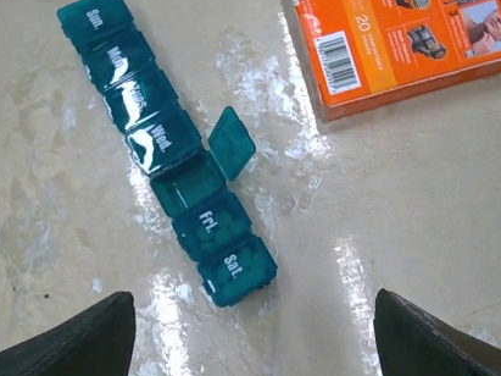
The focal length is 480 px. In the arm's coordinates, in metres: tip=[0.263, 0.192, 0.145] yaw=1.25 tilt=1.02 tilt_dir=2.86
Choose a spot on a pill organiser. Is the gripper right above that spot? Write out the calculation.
Pill organiser: pixel (190, 175)
Spot straight below the gripper: (270, 306)
Error right in the image ~ -0.043 m
Error up in the image ~ 0.073 m
Image right, in the arm's axes = (cos(yaw), sin(yaw)) = (cos(1.25), sin(1.25)) = (0.315, 0.949)
Image up, in the arm's axes = (-sin(yaw), cos(yaw)) = (-0.949, 0.315)
Move = error right * image right + error up * image up = -0.043 * (0.315, 0.949) + 0.073 * (-0.949, 0.315) = (-0.083, -0.018) m
New position = tip + move = (0.263, 0.192) + (-0.083, -0.018) = (0.180, 0.174) m
Length of the move = sqrt((-0.083)**2 + (-0.018)**2) = 0.085 m
Lined up (within 0.02 m)? 0.085 >= 0.02, so no
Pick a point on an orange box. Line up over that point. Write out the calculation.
Orange box: pixel (396, 22)
Spot straight below the gripper: (270, 306)
Error right in the image ~ 0.074 m
Error up in the image ~ 0.158 m
Image right, in the arm's axes = (cos(yaw), sin(yaw)) = (cos(1.25), sin(1.25)) = (0.315, 0.949)
Image up, in the arm's axes = (-sin(yaw), cos(yaw)) = (-0.949, 0.315)
Move = error right * image right + error up * image up = 0.074 * (0.315, 0.949) + 0.158 * (-0.949, 0.315) = (-0.127, 0.120) m
New position = tip + move = (0.263, 0.192) + (-0.127, 0.120) = (0.136, 0.312) m
Length of the move = sqrt((-0.127)**2 + 0.120**2) = 0.175 m
Lined up before moving (within 0.02 m)? 0.175 >= 0.02, so no
